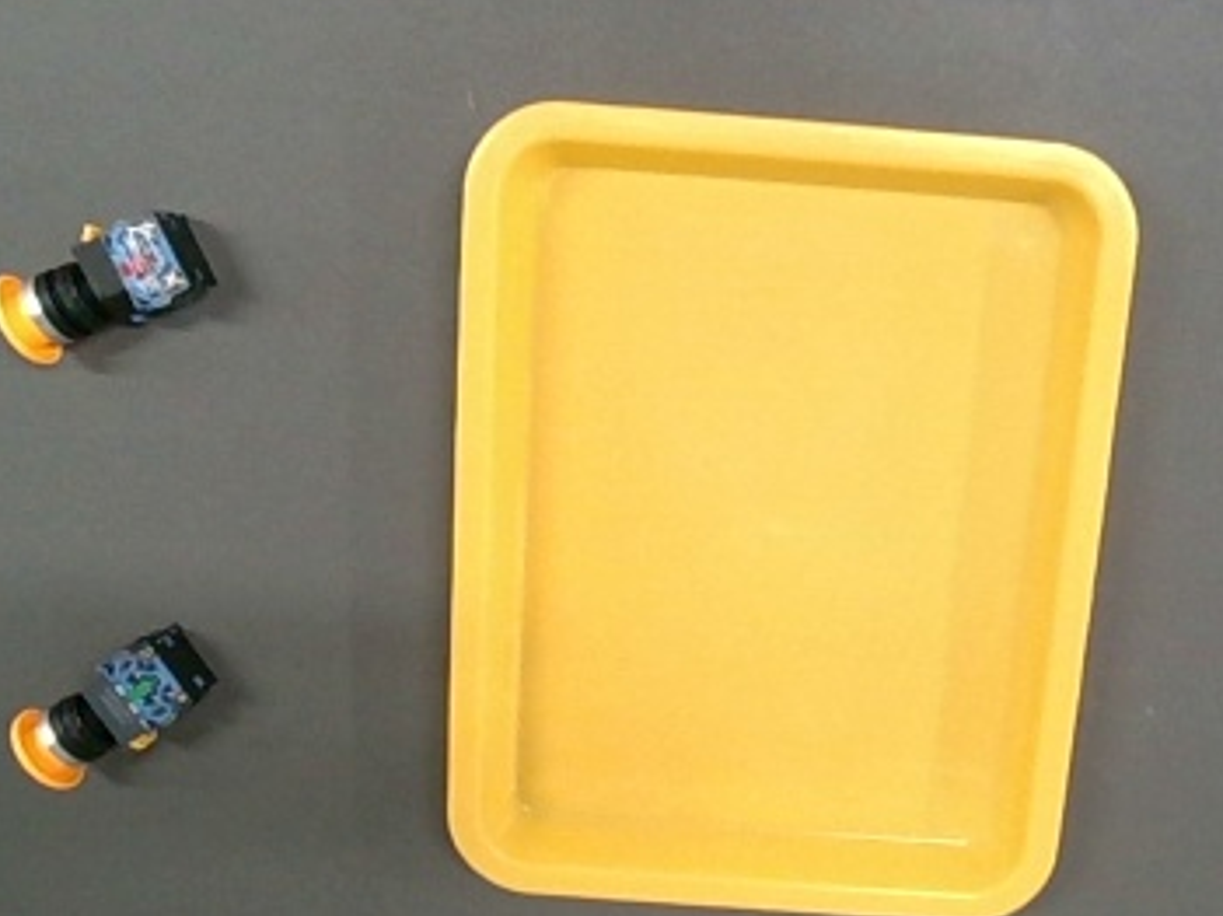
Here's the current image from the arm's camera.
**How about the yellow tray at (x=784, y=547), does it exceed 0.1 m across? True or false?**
true

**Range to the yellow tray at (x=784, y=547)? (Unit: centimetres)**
58.5 cm

